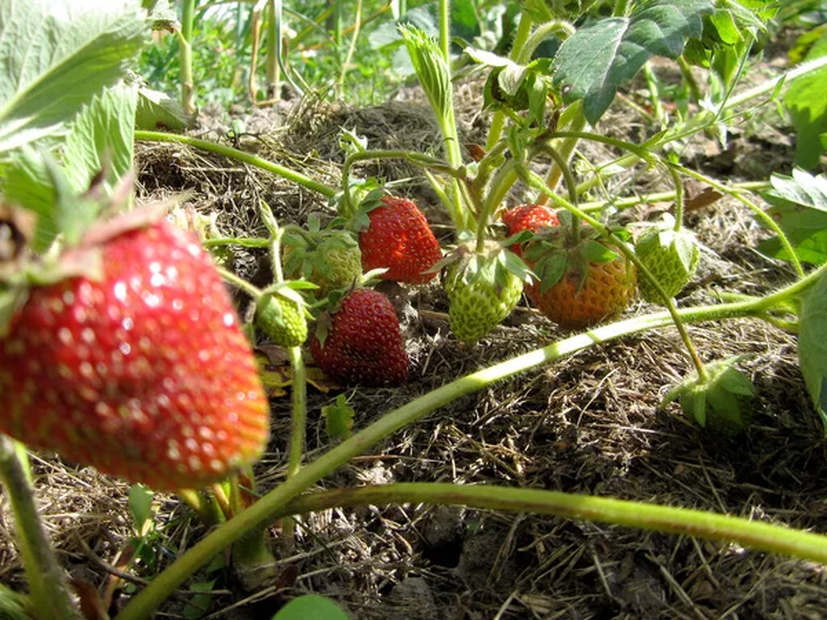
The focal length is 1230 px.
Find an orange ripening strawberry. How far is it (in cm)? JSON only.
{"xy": [586, 291], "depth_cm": 31.5}
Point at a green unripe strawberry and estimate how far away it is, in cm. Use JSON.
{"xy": [481, 294], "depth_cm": 30.1}
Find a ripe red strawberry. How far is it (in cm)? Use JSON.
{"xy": [363, 342], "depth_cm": 31.3}
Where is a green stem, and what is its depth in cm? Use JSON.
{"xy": [693, 175], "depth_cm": 31.5}
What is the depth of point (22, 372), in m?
0.21
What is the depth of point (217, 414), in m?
0.22
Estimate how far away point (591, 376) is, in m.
0.32
